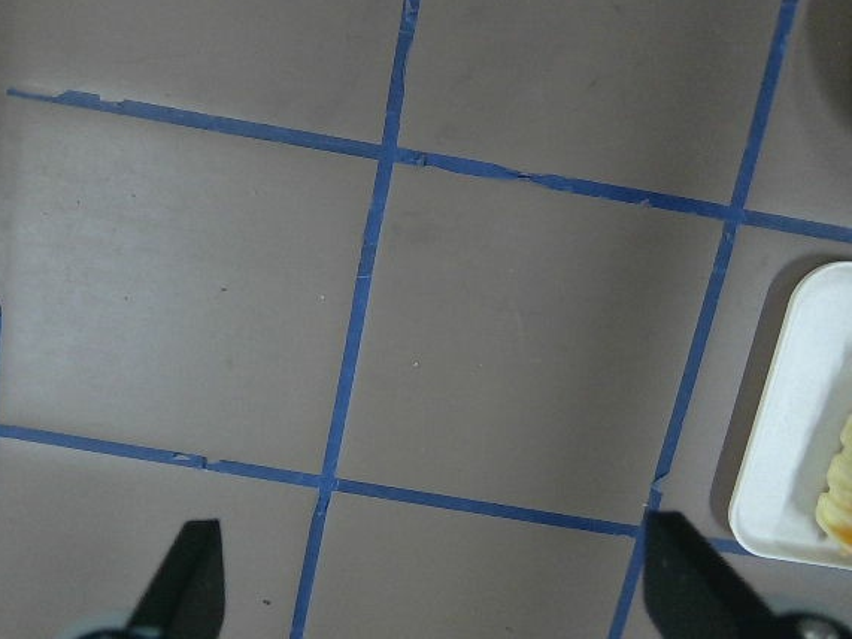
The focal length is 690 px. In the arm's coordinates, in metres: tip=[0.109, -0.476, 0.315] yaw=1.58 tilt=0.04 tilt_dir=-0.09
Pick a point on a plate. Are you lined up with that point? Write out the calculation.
Plate: pixel (803, 411)
Where the gripper would land: (398, 303)
Gap right in the picture ≈ 0.289 m
Gap up in the picture ≈ -0.084 m
Picture right, in the arm's axes = (cos(yaw), sin(yaw)) = (cos(1.58), sin(1.58)) = (-0.009, 1.000)
Picture up, in the arm's axes = (-sin(yaw), cos(yaw)) = (-1.000, -0.009)
Move = gap right × picture right + gap up × picture up = 0.289 × (-0.009, 1.000) + (-0.084) × (-1.000, -0.009) = (0.081, 0.290) m
Target = tip + move = (0.109, -0.476) + (0.081, 0.290) = (0.190, -0.186) m
Length of the move = √(0.081² + 0.290²) = 0.301 m
Lined up (within 0.02 m)? 0.301 ≥ 0.02, so no
